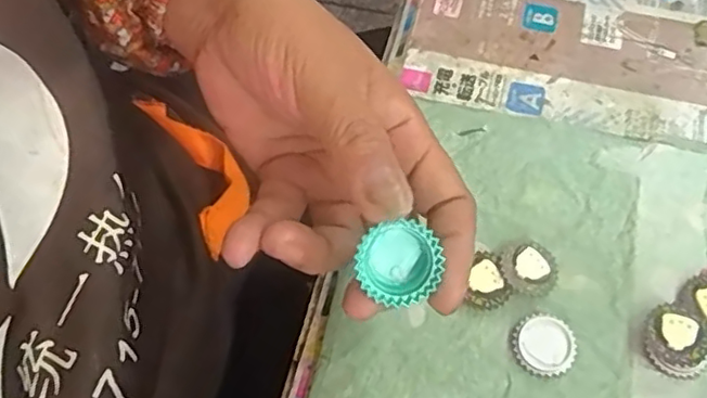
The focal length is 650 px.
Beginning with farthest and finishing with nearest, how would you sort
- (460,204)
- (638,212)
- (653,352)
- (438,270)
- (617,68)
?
(617,68)
(638,212)
(653,352)
(460,204)
(438,270)

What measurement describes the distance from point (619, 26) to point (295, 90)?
0.755 ft

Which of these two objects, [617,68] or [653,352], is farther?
[617,68]

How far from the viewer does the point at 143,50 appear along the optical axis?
31.9 centimetres

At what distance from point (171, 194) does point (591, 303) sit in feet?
0.76

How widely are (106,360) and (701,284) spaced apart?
10.57 inches

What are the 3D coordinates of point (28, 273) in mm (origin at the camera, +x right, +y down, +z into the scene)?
(-126, 29, 255)

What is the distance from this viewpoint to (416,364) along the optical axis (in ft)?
0.95

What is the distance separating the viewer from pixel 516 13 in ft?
1.25

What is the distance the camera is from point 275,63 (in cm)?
24.6

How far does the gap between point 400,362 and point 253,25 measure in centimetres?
15.9

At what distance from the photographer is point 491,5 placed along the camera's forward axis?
0.39 meters

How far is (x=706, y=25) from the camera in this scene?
374 millimetres

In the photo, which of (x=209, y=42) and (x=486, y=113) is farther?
(x=486, y=113)

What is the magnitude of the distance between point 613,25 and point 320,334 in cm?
24.7

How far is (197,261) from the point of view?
0.36 m

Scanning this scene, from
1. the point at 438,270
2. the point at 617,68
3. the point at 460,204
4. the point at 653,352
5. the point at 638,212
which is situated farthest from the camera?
the point at 617,68

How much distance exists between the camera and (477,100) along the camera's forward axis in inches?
13.97

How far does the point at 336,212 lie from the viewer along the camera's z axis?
10.88 inches

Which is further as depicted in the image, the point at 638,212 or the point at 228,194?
the point at 228,194

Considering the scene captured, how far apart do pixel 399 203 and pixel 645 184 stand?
6.71 inches

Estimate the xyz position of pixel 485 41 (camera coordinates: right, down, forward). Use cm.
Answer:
(7.7, -9.1, 37.3)

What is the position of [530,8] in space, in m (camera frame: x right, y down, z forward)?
(0.106, -0.114, 0.382)
